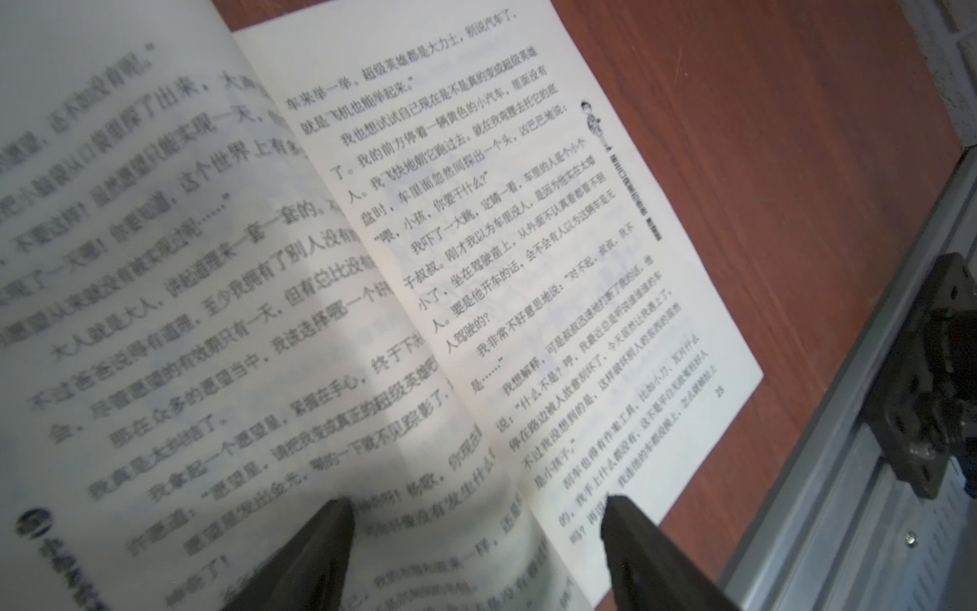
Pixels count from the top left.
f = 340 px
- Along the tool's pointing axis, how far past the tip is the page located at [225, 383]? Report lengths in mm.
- 11 mm.
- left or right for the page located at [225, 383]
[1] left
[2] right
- [1] left
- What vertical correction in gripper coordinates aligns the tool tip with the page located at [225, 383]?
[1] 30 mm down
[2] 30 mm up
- [2] 30 mm up
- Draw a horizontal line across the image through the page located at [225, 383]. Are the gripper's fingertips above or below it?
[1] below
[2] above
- [1] below
